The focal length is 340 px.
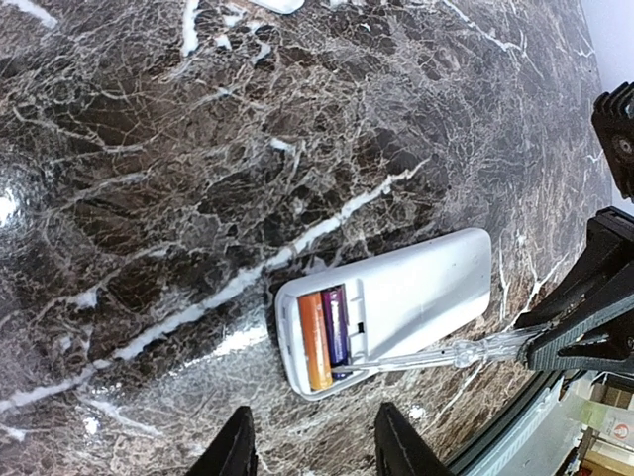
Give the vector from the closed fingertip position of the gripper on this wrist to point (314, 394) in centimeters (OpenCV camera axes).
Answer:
(0.0, 1.3, 4.5)

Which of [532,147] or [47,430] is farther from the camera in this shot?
[532,147]

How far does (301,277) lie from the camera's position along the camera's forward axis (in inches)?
5.33

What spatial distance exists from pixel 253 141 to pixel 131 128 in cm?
4.7

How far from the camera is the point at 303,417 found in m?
0.152

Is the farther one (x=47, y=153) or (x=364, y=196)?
(x=364, y=196)

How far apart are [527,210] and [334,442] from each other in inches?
9.05

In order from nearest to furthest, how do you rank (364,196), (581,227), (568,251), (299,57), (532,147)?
(299,57) → (364,196) → (532,147) → (568,251) → (581,227)

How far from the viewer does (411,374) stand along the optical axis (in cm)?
18.7

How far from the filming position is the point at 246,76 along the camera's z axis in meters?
0.122

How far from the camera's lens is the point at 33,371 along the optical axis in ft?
0.298

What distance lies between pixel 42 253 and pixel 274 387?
11.0cm

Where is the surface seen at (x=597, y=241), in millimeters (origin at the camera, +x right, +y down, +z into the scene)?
(157, 1, 138)

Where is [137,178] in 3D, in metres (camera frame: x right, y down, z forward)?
(-0.060, -0.021, 0.107)

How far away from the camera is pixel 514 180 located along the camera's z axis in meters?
0.227

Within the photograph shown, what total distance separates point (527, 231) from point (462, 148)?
0.385ft

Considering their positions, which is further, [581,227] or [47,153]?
[581,227]

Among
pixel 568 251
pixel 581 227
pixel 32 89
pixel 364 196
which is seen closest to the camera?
pixel 32 89

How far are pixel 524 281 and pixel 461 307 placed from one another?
130mm

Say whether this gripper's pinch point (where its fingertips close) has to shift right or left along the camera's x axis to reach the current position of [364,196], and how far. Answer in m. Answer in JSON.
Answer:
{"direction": "right", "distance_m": 0.023}

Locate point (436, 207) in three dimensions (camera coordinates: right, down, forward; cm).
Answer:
(7.1, -1.8, 18.1)

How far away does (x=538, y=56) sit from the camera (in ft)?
0.822

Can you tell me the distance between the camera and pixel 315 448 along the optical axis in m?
0.158

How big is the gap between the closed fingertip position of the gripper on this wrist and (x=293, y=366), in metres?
0.041

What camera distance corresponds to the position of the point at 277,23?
0.410 ft

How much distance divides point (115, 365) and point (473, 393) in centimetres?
24.9

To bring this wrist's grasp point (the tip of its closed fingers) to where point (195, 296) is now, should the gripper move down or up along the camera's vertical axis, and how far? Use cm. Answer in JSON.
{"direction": "up", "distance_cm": 3.3}
